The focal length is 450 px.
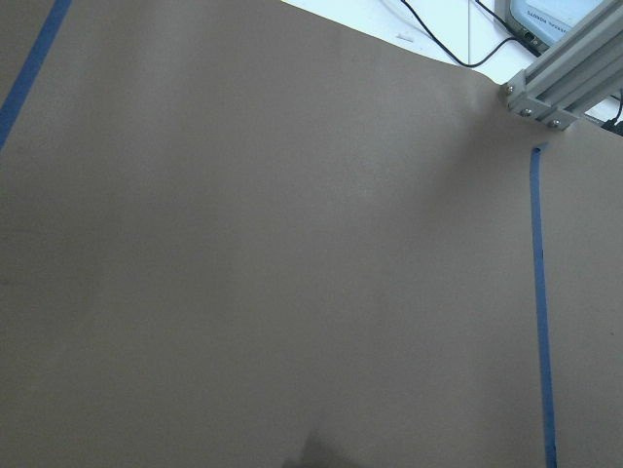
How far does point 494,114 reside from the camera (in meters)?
0.413

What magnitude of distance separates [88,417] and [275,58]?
27.7 cm

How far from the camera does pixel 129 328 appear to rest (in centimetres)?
25.9

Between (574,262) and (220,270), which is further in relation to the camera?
(574,262)

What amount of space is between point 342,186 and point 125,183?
14.9 cm

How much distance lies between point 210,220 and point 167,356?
88 mm

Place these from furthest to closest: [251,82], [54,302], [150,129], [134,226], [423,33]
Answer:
[423,33] > [251,82] > [150,129] > [134,226] > [54,302]

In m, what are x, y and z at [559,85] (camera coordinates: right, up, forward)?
(0.210, 0.128, 0.384)

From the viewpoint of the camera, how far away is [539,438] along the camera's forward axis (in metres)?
0.321

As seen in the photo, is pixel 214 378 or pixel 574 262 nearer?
pixel 214 378

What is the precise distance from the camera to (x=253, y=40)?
35.4 cm

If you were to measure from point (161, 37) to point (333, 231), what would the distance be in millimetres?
188

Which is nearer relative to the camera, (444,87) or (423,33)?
(444,87)

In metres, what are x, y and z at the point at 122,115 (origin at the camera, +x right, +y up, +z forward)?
(-0.125, 0.080, 0.299)

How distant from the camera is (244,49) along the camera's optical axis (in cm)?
34.9

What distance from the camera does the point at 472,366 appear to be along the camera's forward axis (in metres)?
0.323

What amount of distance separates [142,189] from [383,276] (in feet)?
0.566

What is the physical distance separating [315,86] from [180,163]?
12.9cm

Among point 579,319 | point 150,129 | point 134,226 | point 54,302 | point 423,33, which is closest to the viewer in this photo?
point 54,302

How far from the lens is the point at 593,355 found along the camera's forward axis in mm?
361

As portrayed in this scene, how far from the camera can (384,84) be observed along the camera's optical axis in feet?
1.258

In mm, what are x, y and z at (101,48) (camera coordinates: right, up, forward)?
(-144, 129, 310)

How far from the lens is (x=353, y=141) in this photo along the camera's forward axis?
13.93 inches
